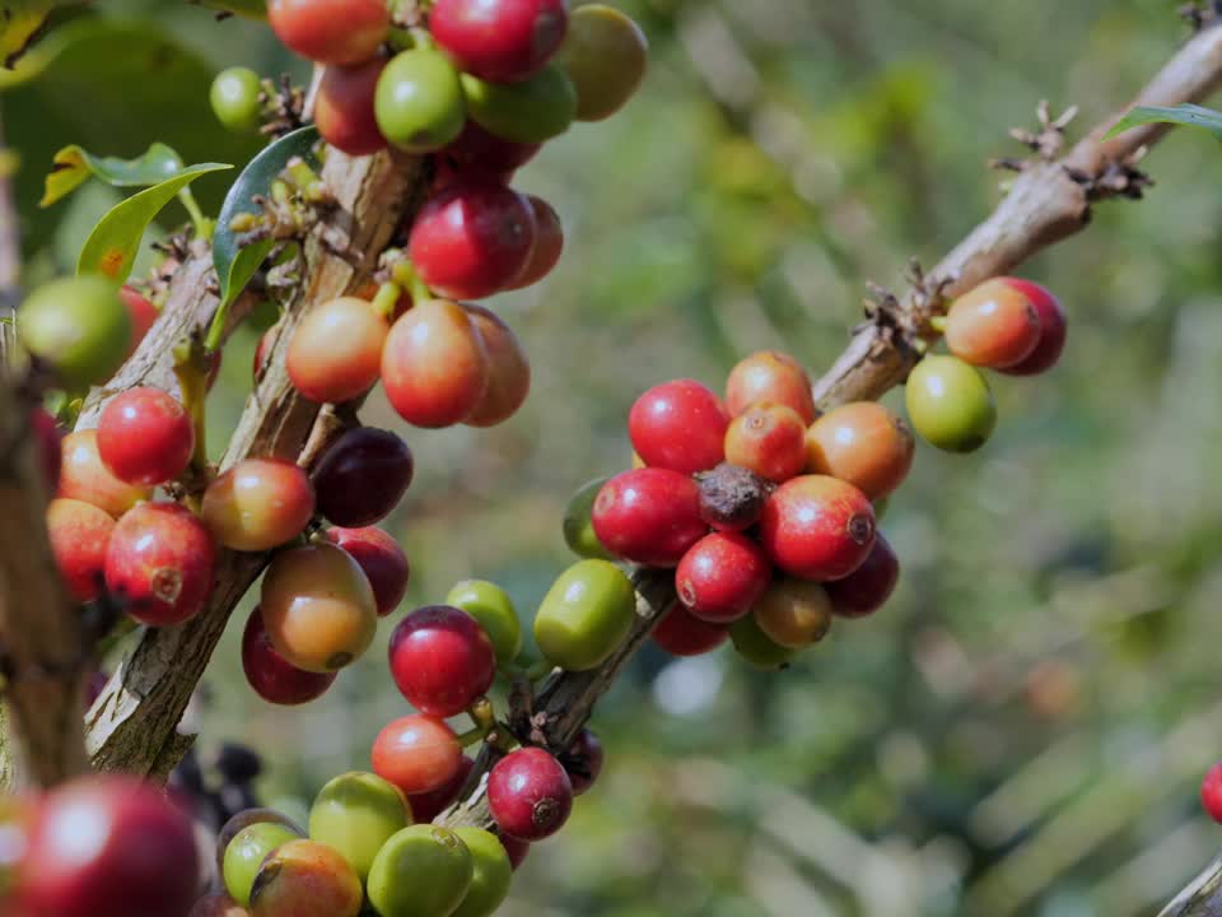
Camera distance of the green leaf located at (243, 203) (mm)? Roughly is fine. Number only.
357

